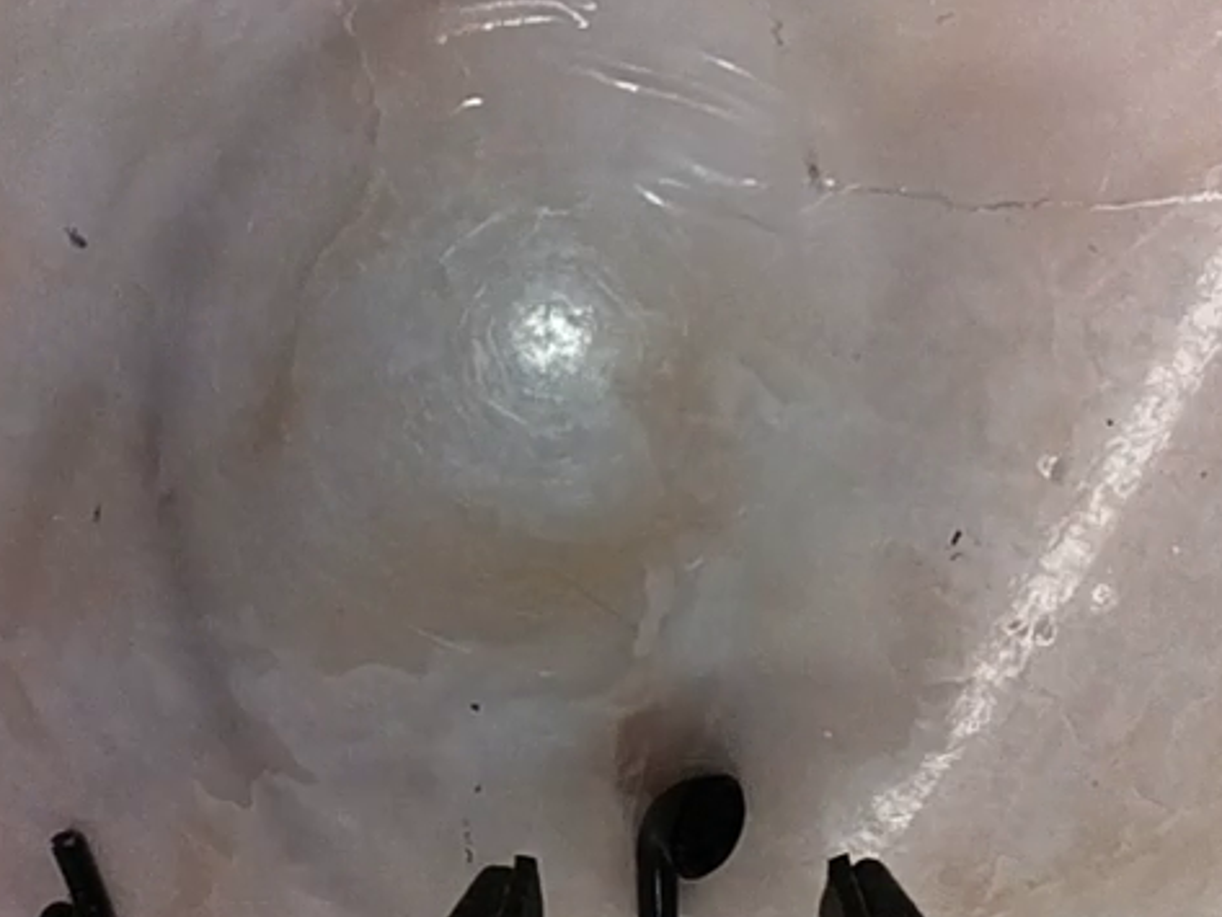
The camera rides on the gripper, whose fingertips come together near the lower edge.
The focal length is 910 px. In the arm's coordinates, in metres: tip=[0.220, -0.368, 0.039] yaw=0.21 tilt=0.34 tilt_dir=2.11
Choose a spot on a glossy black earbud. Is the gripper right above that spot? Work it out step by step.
Glossy black earbud: pixel (693, 825)
Where the gripper would land: (703, 777)
Error right in the picture ≈ -0.001 m
Error up in the picture ≈ -0.007 m
Picture right, in the arm's axes = (cos(yaw), sin(yaw)) = (cos(0.21), sin(0.21)) = (0.978, 0.208)
Picture up, in the arm's axes = (-sin(yaw), cos(yaw)) = (-0.208, 0.978)
Move = error right · picture right + error up · picture up = -0.001 · (0.978, 0.208) + (-0.007) · (-0.208, 0.978) = (0.000, -0.007) m
Target = tip + move = (0.220, -0.368) + (0.000, -0.007) = (0.220, -0.375) m
Length of the move = √(0.000² + (-0.007)²) = 0.007 m
Lined up (within 0.02 m)? 0.007 < 0.02, so yes
